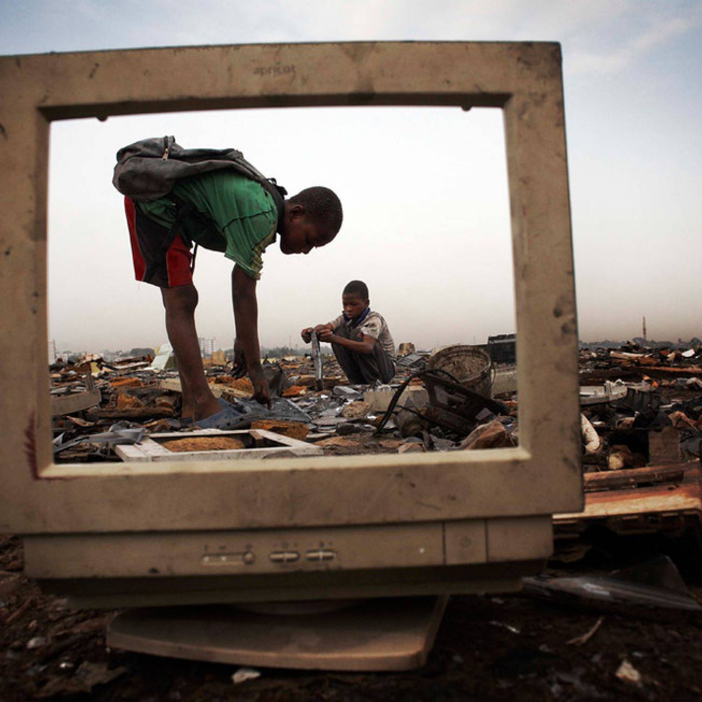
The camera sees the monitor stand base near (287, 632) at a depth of 460 millimetres.
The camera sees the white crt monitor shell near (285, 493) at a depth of 428 millimetres.
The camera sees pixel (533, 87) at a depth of 443 millimetres.
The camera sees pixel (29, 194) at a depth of 436 millimetres.
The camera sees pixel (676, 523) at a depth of 573 millimetres.
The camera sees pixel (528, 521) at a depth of 438 millimetres.
